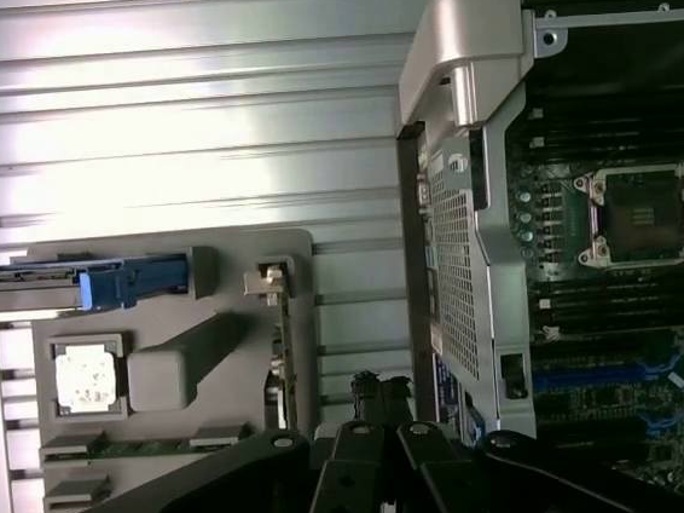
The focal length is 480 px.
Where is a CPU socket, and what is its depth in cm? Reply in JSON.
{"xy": [643, 207], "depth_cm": 35.4}
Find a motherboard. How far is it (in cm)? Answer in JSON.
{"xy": [625, 183], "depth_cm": 35.4}
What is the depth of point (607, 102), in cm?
34.9
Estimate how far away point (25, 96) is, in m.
0.366
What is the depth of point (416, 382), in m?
0.359
